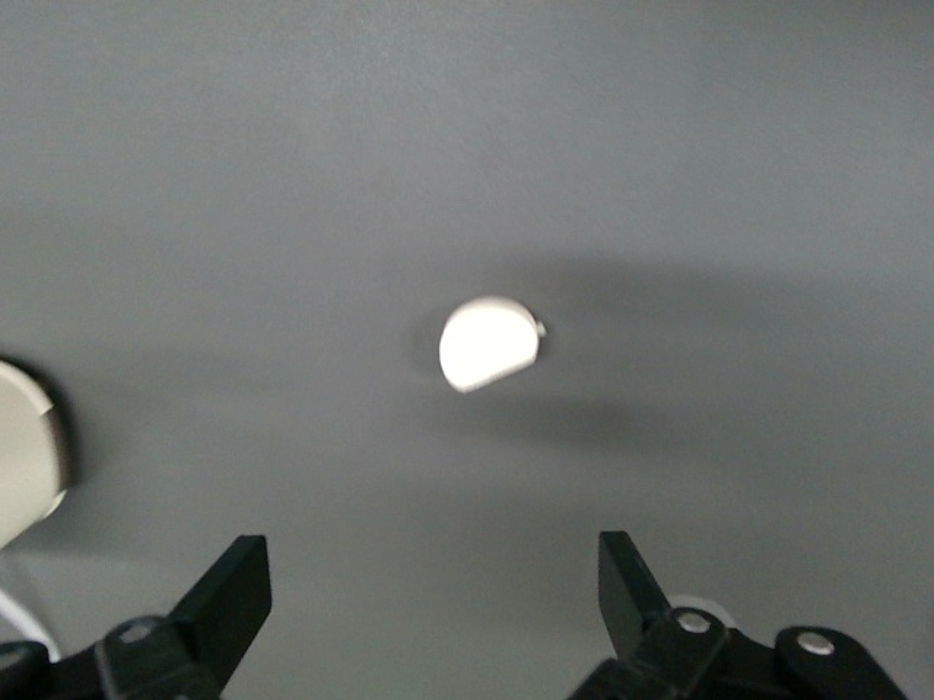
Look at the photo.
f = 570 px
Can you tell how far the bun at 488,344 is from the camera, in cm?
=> 35.6 cm, roughly.
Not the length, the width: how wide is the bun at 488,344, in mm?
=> Close to 66 mm.
